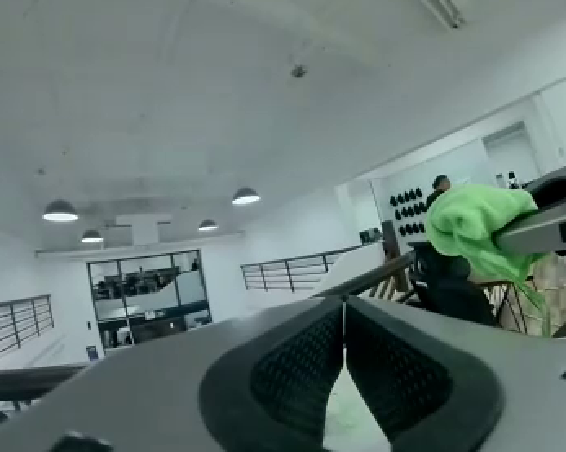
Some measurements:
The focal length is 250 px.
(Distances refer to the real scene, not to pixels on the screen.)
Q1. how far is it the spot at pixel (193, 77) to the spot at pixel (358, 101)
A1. Close to 2.43 m.

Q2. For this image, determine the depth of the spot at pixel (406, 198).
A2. The spot at pixel (406, 198) sits about 4.90 m away.

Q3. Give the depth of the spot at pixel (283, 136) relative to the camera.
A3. Approximately 4.53 m.

